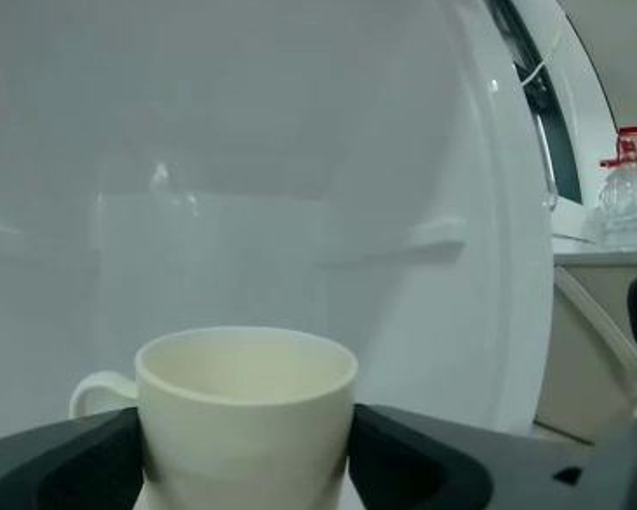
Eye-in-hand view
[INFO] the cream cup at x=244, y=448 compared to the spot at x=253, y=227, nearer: the cream cup at x=244, y=448
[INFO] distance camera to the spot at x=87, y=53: 0.129 meters
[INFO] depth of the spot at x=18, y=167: 0.124 meters
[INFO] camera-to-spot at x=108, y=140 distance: 0.163 meters
